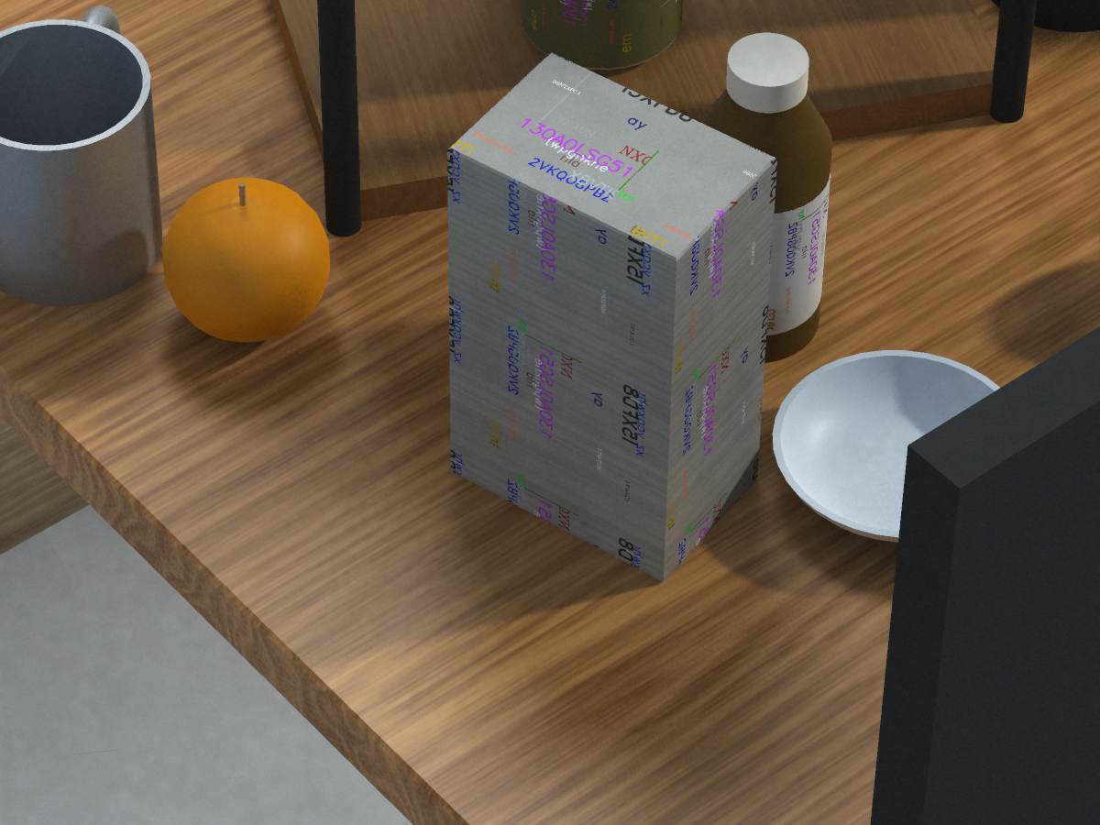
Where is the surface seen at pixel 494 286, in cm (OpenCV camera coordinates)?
(-2.0, -4.5, 155.1)

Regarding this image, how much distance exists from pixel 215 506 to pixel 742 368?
207 millimetres

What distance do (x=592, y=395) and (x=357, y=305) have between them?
17.3cm

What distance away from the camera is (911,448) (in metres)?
1.144

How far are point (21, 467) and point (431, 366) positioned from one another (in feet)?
3.158

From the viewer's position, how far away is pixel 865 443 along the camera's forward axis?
5.397 ft

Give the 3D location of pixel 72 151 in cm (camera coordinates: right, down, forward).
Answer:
(-18.0, -9.8, 164.0)

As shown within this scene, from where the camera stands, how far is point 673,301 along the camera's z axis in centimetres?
149.6

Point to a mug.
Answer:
(82, 190)

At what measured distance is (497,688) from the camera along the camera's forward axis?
5.132 feet

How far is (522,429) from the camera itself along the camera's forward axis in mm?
1594

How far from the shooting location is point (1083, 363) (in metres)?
1.166

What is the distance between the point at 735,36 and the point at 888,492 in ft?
0.815

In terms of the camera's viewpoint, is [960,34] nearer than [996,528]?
No

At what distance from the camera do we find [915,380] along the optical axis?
65.17 inches

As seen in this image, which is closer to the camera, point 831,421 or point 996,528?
point 996,528

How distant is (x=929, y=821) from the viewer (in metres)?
1.237

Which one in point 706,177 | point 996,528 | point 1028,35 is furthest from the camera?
point 1028,35
